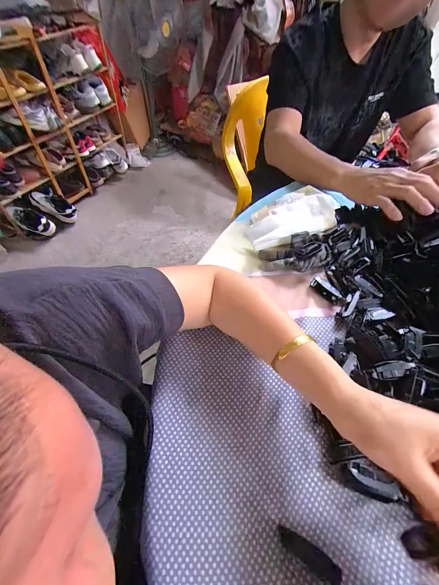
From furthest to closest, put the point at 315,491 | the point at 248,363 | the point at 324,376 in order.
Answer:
the point at 248,363, the point at 315,491, the point at 324,376

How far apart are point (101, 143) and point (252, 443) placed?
2535 mm

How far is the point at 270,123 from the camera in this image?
0.670m

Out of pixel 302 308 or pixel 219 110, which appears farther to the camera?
pixel 219 110

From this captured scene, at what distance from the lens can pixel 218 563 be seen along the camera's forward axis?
227 millimetres

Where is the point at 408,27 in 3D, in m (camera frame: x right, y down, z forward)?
(0.506, -0.710, 0.685)

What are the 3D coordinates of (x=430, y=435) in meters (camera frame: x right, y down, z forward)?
(0.151, 0.102, 0.182)

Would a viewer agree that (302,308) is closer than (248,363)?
No

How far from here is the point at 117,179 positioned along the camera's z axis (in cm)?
243.1

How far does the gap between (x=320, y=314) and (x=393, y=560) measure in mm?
257

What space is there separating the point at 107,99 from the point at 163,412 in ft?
8.627

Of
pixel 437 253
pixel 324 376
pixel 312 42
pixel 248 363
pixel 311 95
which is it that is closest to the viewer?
pixel 324 376

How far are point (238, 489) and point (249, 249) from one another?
34.5cm

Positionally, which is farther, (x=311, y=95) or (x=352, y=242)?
(x=311, y=95)

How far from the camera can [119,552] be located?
0.315 m

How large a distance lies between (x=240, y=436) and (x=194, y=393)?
72 millimetres

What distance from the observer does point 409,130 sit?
734 mm

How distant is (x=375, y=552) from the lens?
0.233 m

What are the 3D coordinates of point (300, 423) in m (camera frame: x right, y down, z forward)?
(0.093, 0.151, 0.294)

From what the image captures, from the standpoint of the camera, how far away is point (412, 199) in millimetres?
436

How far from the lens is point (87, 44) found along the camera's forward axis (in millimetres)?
1990

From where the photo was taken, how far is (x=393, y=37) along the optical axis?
2.244 ft

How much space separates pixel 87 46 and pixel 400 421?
116.17 inches
